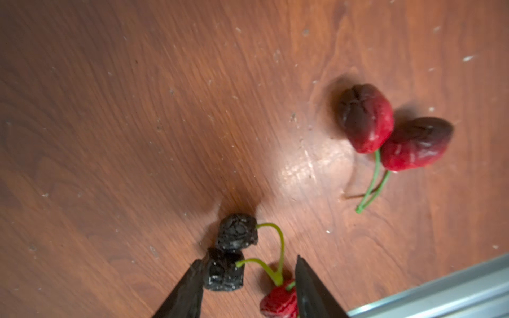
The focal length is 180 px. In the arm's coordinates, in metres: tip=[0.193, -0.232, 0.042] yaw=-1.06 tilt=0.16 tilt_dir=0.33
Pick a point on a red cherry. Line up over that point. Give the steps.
Red cherry: at (366, 115)
Going straight down, the gripper lands at: (248, 240)
Offset right in the image ≈ 0.058 m
Offset up in the image ≈ 0.072 m
Image right, in the arm's axes = (cos(yaw), sin(yaw)) = (cos(-1.06), sin(-1.06)) = (0.489, -0.872)
Image up, in the arm's axes = (-sin(yaw), cos(yaw)) = (0.872, 0.489)
Move = offset right * image right + offset up * image up = 0.058 * (0.489, -0.872) + 0.072 * (0.872, 0.489) = (0.091, -0.015) m
Target = tip + move = (0.193, -0.232) + (0.091, -0.015) = (0.284, -0.247) m
Length of the move = sqrt(0.091^2 + (-0.015)^2) = 0.092 m
Lined up before moving (within 0.02 m)? 0.092 >= 0.02, so no
